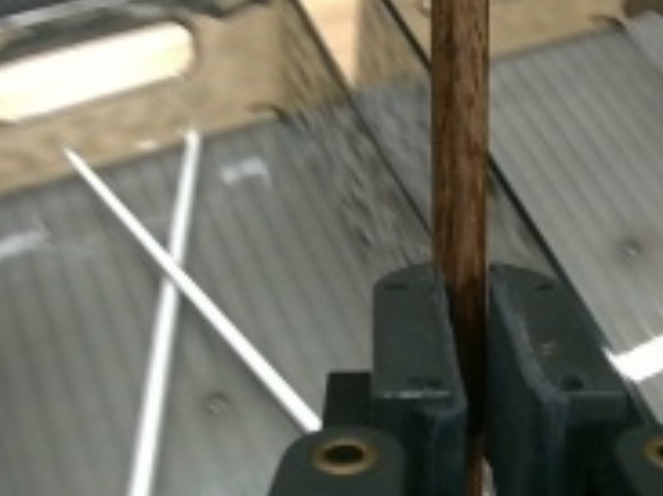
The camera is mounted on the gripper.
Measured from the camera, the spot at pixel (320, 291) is 12.2 inches away.
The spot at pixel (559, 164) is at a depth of 13.7 inches.
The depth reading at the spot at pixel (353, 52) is 13.4 inches.
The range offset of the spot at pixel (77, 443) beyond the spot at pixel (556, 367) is 7.9 inches.
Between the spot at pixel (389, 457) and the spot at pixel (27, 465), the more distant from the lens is the spot at pixel (27, 465).
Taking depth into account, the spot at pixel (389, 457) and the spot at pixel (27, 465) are 9.4 inches apart.
